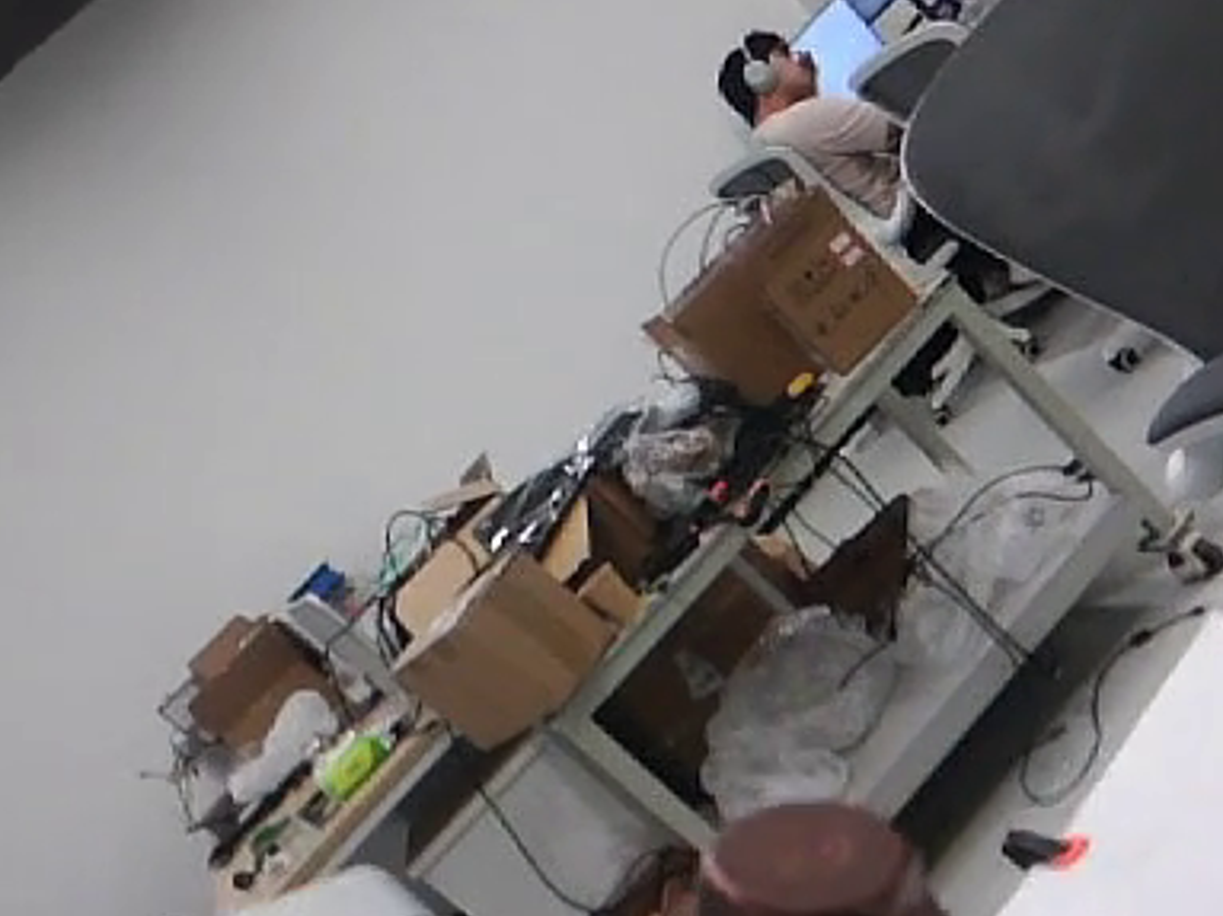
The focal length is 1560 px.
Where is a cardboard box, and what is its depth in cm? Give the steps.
Pixel: (512, 646)
Edges: (449, 717), (564, 589)
Apparent size = √((564 − 449)² + (717 − 589)²) = 172 px
Physical size ≈ 26.4 cm
Distance = focal length × physical size / apparent size = 1560 × 26.4 / 172 = 239.4 cm
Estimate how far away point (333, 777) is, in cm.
301.0
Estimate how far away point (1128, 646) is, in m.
2.441
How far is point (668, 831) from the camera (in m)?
2.401
